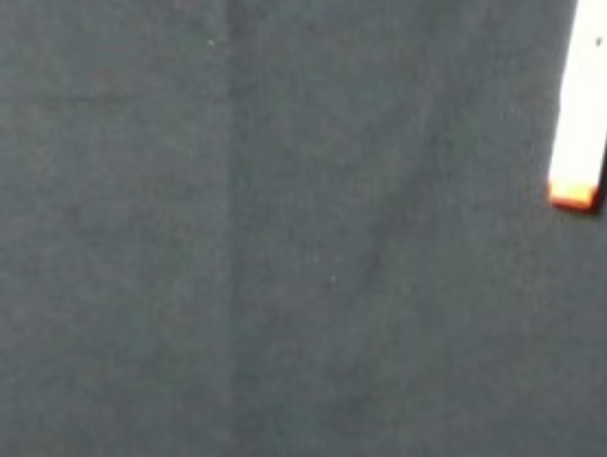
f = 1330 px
### Please determine how far apart pixel (115, 319) and pixel (345, 171) are. Measure in cm. Reply in plain English.
The distance of pixel (115, 319) from pixel (345, 171) is about 7.6 cm.

### Please determine how far apart pixel (140, 104) and pixel (257, 54) are. Measure in cm. Reply in plain English.
The distance of pixel (140, 104) from pixel (257, 54) is about 3.6 cm.

### Please determine how far apart pixel (49, 199) and pixel (493, 259) are. Measure in cm. Reply in plain English.
The distance of pixel (49, 199) from pixel (493, 259) is about 12.6 cm.

### Can you tell how far pixel (345, 171) is from the camera? Measure in cm. Reply in plain English.
Measured from the camera, pixel (345, 171) is 37.9 cm away.

### Let me know the depth of pixel (407, 126). Measure in cm. Reply in plain English.
In camera coordinates, pixel (407, 126) has a depth of 37.9 cm.

